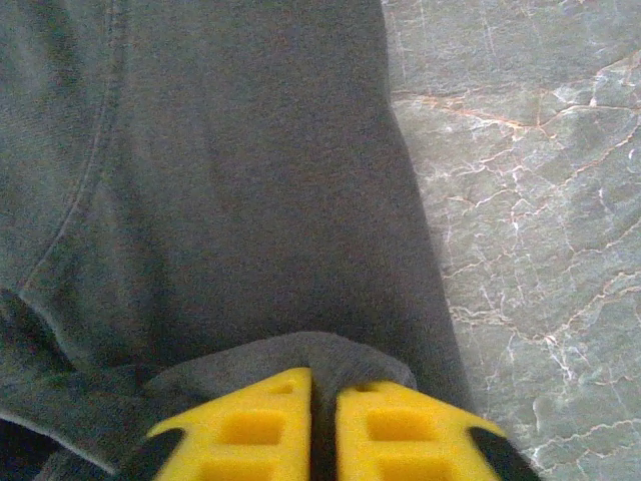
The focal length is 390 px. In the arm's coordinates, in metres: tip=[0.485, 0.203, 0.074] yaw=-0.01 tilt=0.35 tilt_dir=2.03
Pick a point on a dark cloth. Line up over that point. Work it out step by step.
Dark cloth: at (212, 212)
Spot straight below the gripper: (344, 325)
Offset right in the image ≈ -0.045 m
Offset up in the image ≈ 0.038 m
Image right, in the arm's axes = (cos(yaw), sin(yaw)) = (cos(-0.01), sin(-0.01)) = (1.000, -0.010)
Image up, in the arm's axes = (-sin(yaw), cos(yaw)) = (0.010, 1.000)
Move = offset right × image right + offset up × image up = -0.045 × (1.000, -0.010) + 0.038 × (0.010, 1.000) = (-0.045, 0.038) m
New position = tip + move = (0.485, 0.203) + (-0.045, 0.038) = (0.440, 0.241) m
Distance to move = √((-0.045)² + 0.038²) = 0.059 m
Lined up before the move (within 0.02 m)? 0.059 ≥ 0.02, so no
